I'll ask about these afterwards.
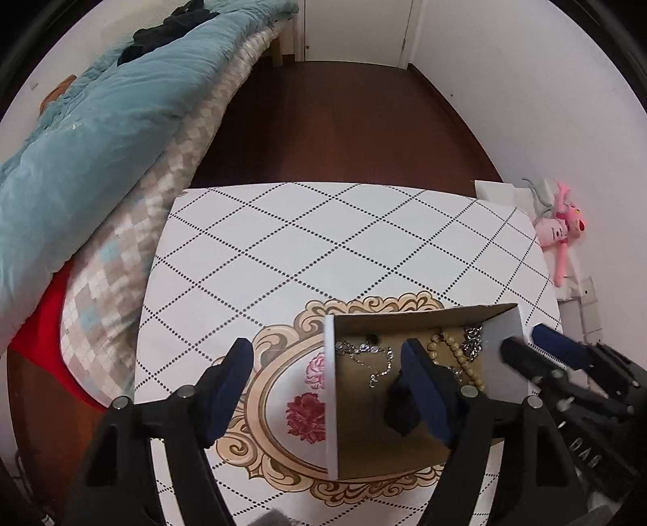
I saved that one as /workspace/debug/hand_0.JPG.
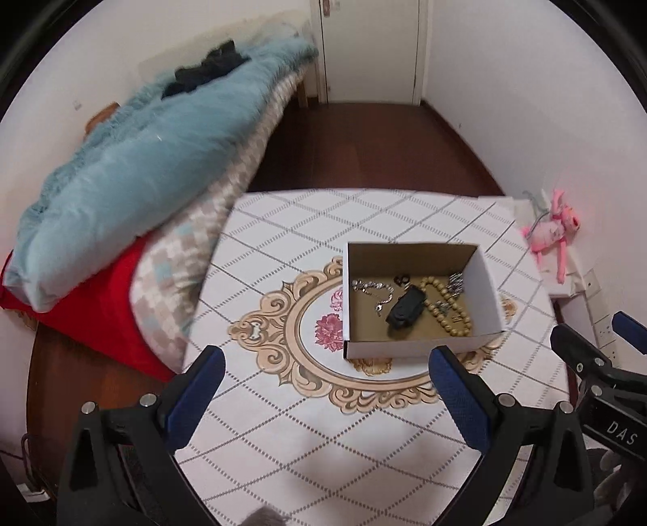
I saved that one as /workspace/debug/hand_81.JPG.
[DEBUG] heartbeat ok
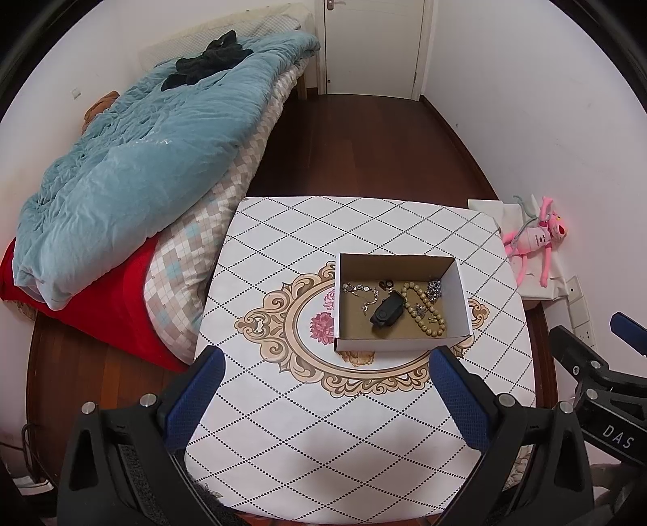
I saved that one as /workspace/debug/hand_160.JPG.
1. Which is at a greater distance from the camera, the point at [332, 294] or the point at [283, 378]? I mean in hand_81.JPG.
The point at [332, 294] is more distant.
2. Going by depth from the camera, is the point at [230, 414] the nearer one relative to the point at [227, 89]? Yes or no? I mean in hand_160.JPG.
Yes.
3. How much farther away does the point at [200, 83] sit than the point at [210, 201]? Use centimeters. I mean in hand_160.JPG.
Something like 32.3 centimeters.
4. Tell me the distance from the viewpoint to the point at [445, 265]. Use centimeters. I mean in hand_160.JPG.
34.3 centimeters.
